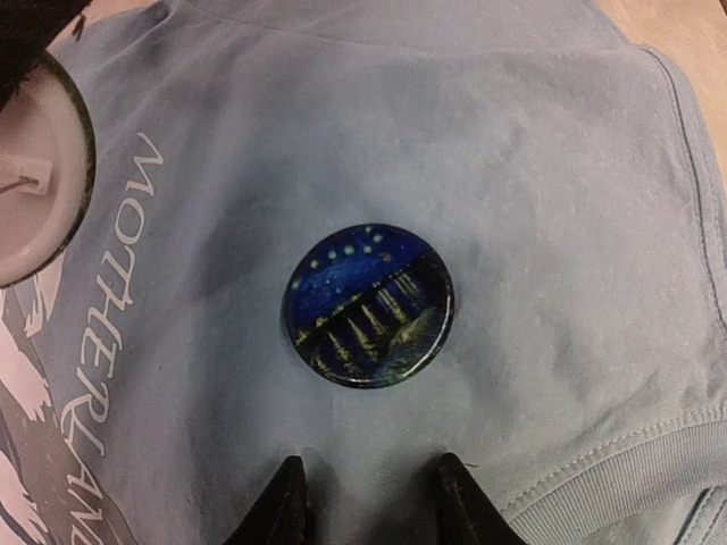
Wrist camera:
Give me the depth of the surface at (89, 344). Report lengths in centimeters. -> Looks like 11 cm.
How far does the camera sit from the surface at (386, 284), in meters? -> About 0.10 m.
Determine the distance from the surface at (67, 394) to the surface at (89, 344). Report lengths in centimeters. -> Approximately 2 cm.
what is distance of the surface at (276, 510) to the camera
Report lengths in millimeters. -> The camera is 66 mm from the surface at (276, 510).
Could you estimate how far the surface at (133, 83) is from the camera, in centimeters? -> About 14 cm.
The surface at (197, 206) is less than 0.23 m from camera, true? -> yep
